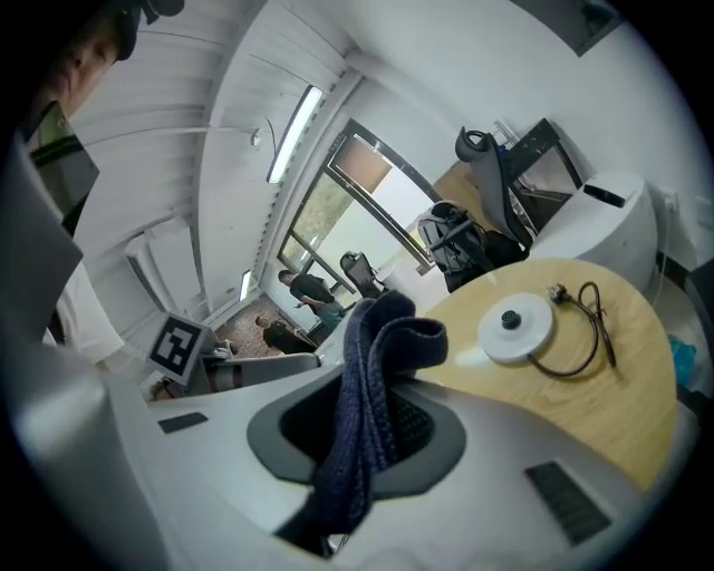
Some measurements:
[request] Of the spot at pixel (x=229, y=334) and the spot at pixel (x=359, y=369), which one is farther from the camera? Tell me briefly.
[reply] The spot at pixel (x=229, y=334) is the farther one.
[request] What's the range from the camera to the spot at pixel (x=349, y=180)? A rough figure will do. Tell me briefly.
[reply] Approximately 2.5 m.
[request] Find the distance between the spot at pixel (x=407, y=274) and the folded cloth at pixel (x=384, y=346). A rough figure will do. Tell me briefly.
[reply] Straight line: 2.5 m.
